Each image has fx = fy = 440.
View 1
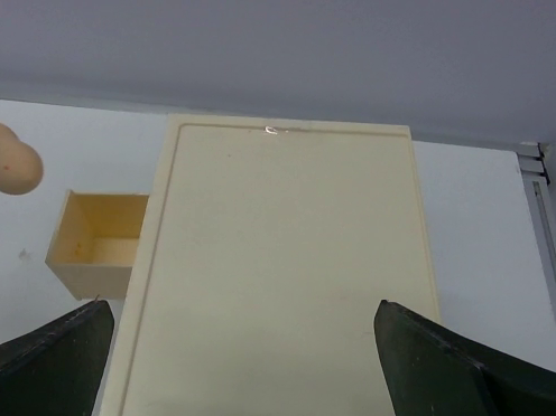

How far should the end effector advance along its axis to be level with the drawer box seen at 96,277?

5.4 inches

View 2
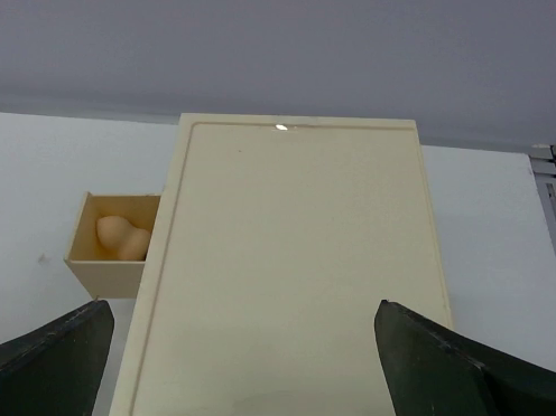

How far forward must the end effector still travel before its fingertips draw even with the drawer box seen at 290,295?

2.3 inches

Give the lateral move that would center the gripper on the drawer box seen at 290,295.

Right 1.0 inches

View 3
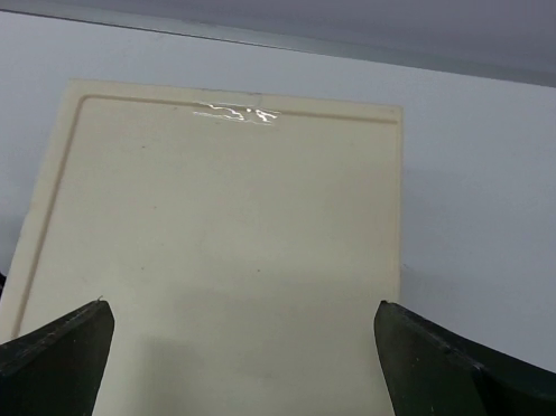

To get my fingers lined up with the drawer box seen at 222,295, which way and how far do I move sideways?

Left 0.3 inches

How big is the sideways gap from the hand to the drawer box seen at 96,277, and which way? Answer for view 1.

Left 4.7 inches

